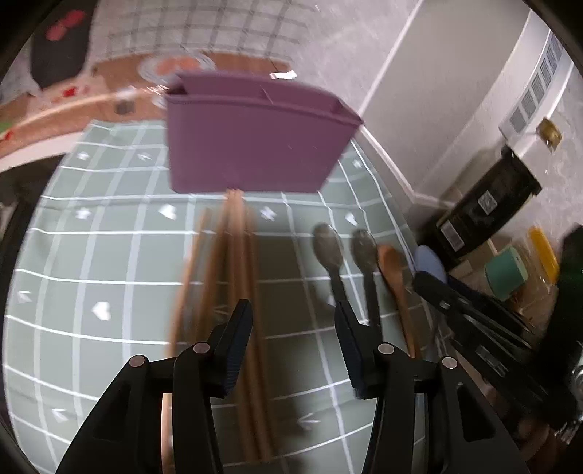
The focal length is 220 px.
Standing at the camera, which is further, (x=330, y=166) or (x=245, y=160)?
(x=330, y=166)

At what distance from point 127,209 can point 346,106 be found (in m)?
0.256

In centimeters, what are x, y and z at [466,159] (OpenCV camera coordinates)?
(21.9, -11.1, 20.4)

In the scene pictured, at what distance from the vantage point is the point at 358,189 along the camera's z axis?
0.288 meters

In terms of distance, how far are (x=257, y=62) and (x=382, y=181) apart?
25.0 cm

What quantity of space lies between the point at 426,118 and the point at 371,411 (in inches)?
12.90

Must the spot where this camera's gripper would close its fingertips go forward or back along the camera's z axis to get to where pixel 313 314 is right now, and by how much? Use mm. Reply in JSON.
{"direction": "forward", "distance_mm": 49}

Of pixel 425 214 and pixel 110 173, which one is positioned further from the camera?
pixel 425 214

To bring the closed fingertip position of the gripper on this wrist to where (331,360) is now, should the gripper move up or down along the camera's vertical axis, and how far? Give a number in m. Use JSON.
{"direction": "down", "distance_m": 0.055}

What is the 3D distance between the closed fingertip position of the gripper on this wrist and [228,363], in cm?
6.4

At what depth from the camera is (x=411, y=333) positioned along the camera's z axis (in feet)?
0.616

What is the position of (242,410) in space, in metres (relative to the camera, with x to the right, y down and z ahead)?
(-0.034, 0.110, 0.119)

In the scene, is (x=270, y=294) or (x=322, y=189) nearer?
(x=270, y=294)

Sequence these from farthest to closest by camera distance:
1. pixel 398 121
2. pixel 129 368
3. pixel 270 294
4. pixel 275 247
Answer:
pixel 398 121 > pixel 275 247 > pixel 270 294 > pixel 129 368

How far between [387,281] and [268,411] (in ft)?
0.553

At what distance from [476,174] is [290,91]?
27.0 centimetres

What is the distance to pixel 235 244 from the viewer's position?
7.35 inches

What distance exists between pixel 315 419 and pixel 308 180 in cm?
23.0

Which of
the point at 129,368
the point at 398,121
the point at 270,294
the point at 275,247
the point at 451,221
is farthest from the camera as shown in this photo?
the point at 398,121

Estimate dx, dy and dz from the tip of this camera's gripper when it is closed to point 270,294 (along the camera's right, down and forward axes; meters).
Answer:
(-0.018, 0.004, 0.047)

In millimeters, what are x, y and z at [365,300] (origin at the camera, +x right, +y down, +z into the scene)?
(69, 51, 203)

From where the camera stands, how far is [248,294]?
168 millimetres

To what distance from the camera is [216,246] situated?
18.1 centimetres

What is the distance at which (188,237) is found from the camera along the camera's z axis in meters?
0.179

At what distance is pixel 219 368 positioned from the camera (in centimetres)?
6.9

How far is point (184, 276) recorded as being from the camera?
0.526 ft

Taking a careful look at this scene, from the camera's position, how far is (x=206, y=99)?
133mm
